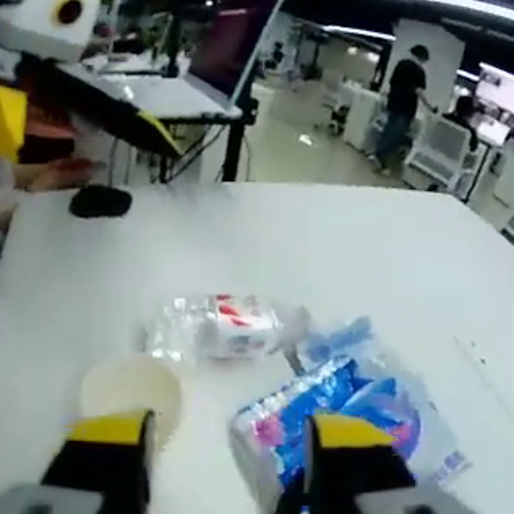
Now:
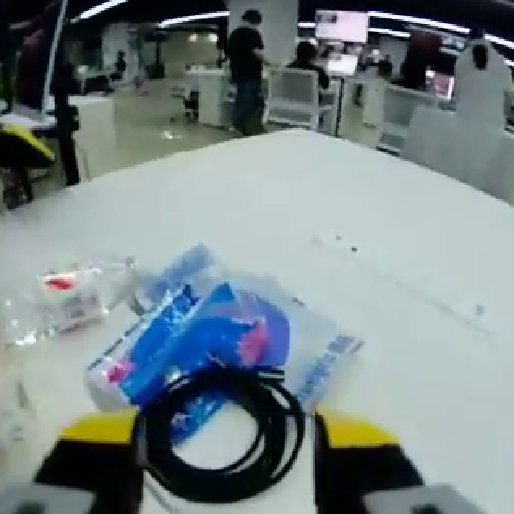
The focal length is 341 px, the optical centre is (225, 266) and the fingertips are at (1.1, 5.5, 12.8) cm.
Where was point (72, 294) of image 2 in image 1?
[244, 333]
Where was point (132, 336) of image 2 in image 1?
[287, 394]
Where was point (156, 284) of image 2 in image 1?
[320, 346]
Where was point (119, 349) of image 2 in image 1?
[272, 403]
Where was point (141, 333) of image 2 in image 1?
[297, 394]
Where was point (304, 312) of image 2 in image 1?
[434, 416]
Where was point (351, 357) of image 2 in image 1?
[459, 475]
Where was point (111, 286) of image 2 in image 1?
[280, 334]
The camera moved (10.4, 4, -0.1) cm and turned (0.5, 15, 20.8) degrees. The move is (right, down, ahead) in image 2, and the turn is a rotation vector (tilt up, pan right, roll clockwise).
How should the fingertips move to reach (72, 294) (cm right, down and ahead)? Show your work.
Match in image 1: (244, 333)
Lens distortion: too large to triangulate
Depth by eye ~ 29.7 cm
Right of the camera ~ -14.4 cm
Down from the camera ~ 2.6 cm
From the fingertips = (right, down, depth) - fingertips = (-14.4, 2.6, 29.7) - (1.1, 5.5, 12.8) = (-15.5, -2.9, 16.9) cm
Between the fingers? no
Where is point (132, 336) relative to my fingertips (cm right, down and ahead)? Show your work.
Match in image 1: (287, 394)
Lens distortion: too large to triangulate
Depth by eye ~ 29.8 cm
Right of the camera ~ -8.5 cm
Down from the camera ~ 6.4 cm
From the fingertips = (right, down, depth) - fingertips = (-8.5, 6.4, 29.8) - (1.1, 5.5, 12.8) = (-9.6, 0.9, 17.0) cm
Between the fingers? no
